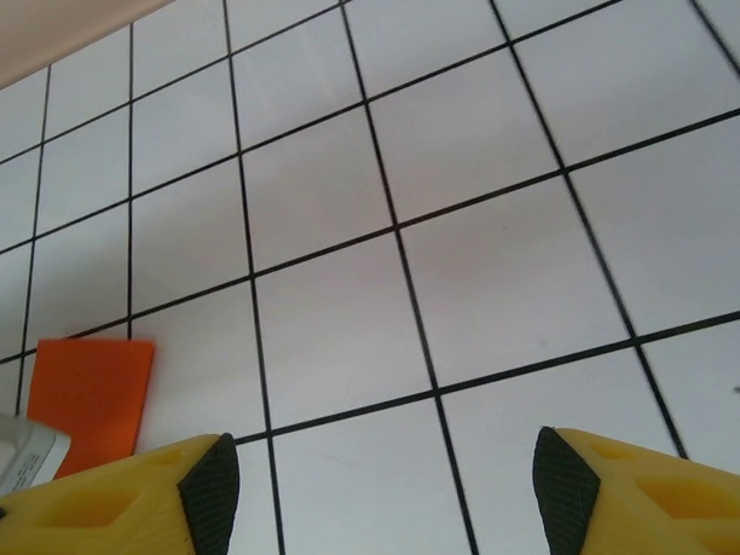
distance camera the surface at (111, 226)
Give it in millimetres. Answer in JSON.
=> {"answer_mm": 371}
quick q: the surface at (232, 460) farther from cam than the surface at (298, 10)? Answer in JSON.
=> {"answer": false}
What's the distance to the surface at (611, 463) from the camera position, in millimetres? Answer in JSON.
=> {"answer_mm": 73}
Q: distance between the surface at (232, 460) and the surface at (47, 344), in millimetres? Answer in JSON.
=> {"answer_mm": 330}
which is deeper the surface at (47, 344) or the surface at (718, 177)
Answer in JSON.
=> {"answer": "surface at (47, 344)"}
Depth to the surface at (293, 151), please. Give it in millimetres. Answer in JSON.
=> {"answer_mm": 335}
